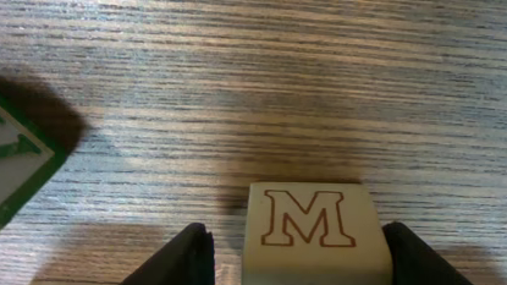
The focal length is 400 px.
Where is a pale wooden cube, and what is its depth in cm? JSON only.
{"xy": [317, 256], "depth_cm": 8.0}
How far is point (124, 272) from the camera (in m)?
0.115
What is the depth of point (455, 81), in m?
0.098
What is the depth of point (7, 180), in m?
0.080
